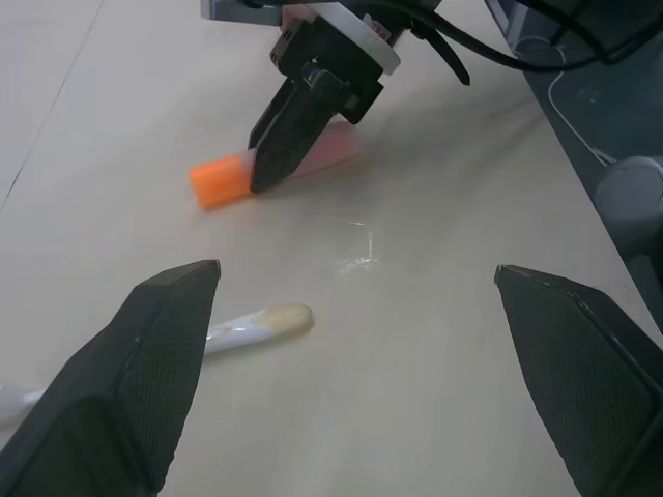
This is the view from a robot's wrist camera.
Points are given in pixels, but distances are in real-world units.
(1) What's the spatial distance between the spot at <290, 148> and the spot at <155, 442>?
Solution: 7.7 inches
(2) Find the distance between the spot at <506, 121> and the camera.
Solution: 11.4 inches
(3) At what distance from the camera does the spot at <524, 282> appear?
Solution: 3.5 inches
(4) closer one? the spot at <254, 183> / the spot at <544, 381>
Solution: the spot at <544, 381>
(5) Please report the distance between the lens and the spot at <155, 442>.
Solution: 2.6 inches
